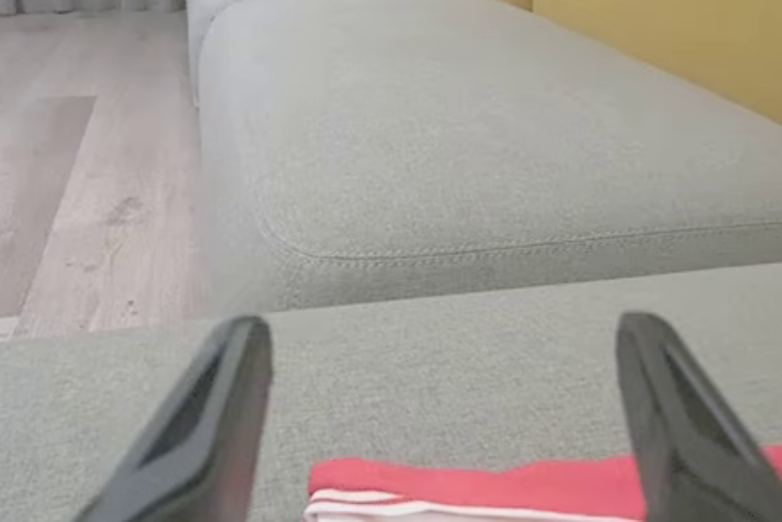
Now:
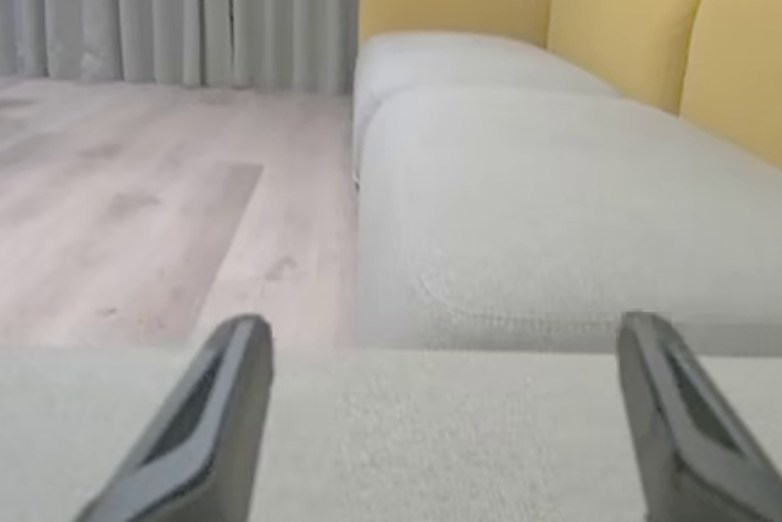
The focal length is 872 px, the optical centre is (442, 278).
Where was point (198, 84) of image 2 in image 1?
[13, 11]
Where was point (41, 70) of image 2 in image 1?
out of view
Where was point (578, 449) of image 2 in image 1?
[453, 429]
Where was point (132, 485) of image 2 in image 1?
on the gripper
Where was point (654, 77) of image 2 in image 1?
out of view
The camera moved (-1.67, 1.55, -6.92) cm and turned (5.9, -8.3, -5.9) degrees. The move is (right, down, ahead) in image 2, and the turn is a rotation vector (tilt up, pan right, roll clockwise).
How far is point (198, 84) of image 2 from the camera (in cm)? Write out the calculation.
Match in image 1: (13, 11)
Lens distortion: small
Corrected for the turn = (13, 11) rotated by (-5.9, 8.3, 5.9) degrees = (192, 85)
Parallax in x = 192 - 198 = -6 px, too small to triangulate
Depth by eye ≈ 371.1 cm
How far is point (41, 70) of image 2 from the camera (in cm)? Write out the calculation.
Match in image 1: out of view, so can't triangulate
Depth by eye ≈ 362.2 cm
